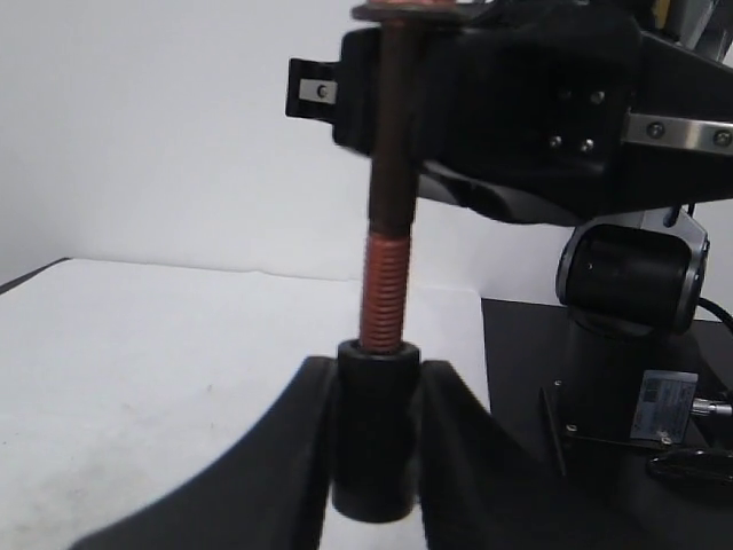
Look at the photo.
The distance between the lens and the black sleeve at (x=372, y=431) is 10.6 cm.
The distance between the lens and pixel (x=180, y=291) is 74.9 cm.
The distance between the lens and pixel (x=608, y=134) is 13.8 cm.
